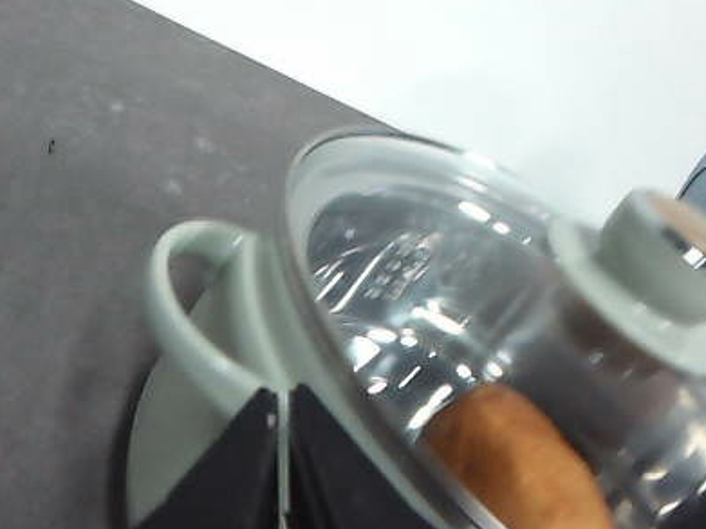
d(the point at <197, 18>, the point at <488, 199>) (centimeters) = 43.4
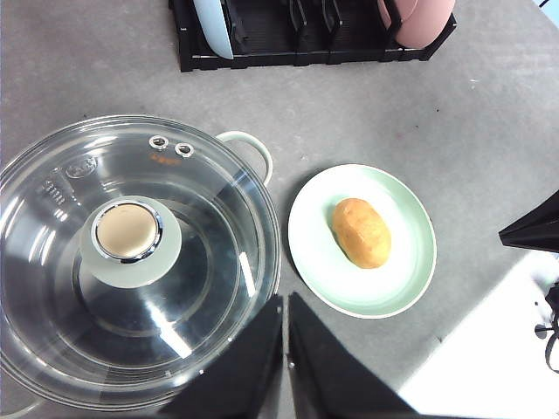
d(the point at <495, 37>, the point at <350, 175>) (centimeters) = 44.3
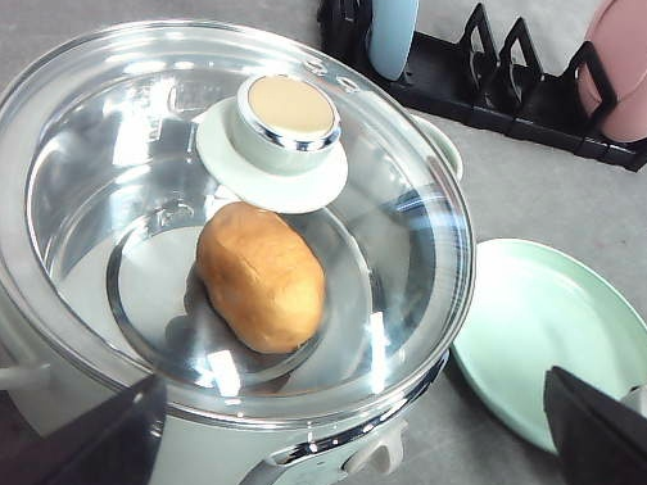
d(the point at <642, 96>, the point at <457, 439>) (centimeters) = 42.2
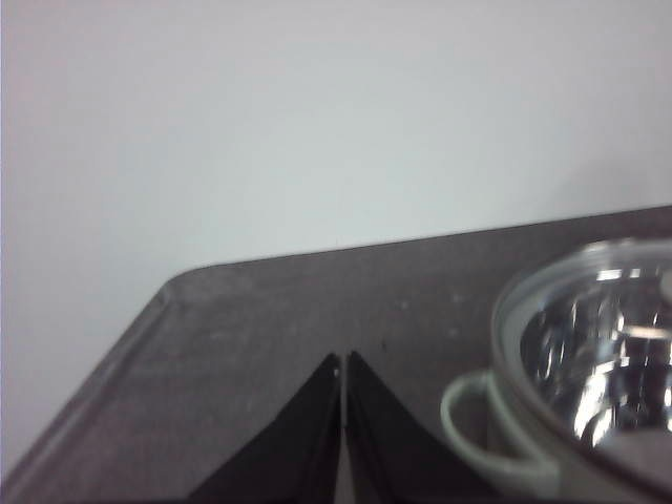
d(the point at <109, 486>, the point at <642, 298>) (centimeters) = 46.0
